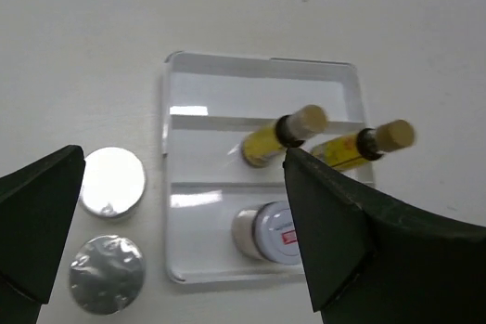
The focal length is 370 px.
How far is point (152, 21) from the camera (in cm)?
51.6
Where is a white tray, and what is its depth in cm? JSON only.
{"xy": [219, 98], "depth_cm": 48.7}
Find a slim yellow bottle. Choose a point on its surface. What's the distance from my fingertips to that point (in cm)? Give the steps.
Where the fingertips would meet: pixel (182, 155), depth ≈ 14.9 cm
Slim yellow bottle: pixel (345, 152), depth ≈ 40.8 cm
Ahead = object depth - fingertip depth = 40.8 - 14.9 = 25.9 cm
Right of the fingertips ≈ 17.4 cm
Down from the fingertips ≈ 2.7 cm
Distance = √(ahead² + right² + down²) = √(25.9² + 17.4² + 2.7²) = 31.3 cm
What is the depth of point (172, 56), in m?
0.452
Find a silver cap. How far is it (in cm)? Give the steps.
Pixel: (106, 279)
Edge pixels: (107, 236), (107, 314)
Span in pixels = 314 - 236 = 78 px
Real span ≈ 5.4 cm
Depth = focal length × real span / span in pixels = 370 × 5.4 / 78 = 25.6 cm
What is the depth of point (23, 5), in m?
0.489
